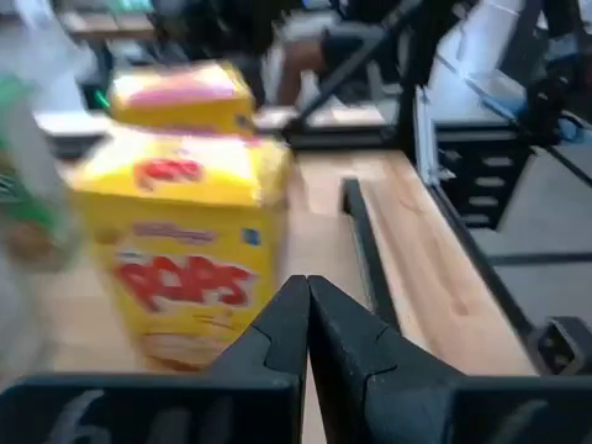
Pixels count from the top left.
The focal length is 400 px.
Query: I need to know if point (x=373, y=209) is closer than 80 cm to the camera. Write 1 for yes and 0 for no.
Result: 1
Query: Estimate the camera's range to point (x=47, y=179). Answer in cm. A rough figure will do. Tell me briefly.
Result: Maybe 22 cm.
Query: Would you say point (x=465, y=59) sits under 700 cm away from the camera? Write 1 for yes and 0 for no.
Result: 1
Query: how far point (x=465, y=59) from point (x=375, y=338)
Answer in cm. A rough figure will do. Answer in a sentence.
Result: It's about 410 cm.
